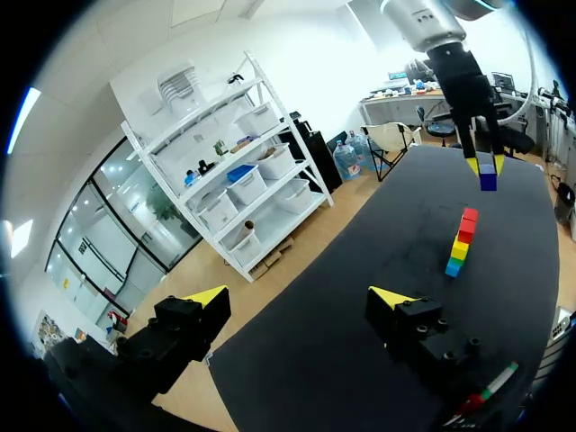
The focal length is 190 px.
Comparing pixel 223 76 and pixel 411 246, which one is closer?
pixel 411 246

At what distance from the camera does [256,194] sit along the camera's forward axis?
1.468 meters

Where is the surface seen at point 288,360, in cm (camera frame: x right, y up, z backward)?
(-1.8, -30.0, -32.4)

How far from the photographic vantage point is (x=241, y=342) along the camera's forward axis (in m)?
0.402

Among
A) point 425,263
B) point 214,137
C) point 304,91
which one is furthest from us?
point 304,91

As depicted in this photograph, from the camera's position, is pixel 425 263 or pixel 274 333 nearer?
pixel 425 263

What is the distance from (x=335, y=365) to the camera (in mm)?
278

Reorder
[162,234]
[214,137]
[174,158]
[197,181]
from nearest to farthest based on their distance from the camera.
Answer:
[197,181], [174,158], [214,137], [162,234]

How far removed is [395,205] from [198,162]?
1.624 meters

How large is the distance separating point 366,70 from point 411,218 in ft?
9.864

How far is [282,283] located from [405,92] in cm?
256.7

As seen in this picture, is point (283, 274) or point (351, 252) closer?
point (351, 252)

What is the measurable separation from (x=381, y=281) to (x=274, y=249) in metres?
1.417

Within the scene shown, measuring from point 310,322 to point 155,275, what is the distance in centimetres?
321.7

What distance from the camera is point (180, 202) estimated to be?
1156mm

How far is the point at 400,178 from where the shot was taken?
60.7 cm

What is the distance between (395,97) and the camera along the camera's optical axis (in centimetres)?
175.1

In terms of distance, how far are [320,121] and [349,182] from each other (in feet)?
2.797

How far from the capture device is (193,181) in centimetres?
131.8

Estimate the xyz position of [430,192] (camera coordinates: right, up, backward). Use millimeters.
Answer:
(420, 87, -483)

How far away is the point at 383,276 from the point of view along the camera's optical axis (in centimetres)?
38.1

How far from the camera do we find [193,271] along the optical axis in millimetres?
2188

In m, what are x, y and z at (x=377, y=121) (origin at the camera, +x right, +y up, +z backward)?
(1.230, 1.491, -2.422)
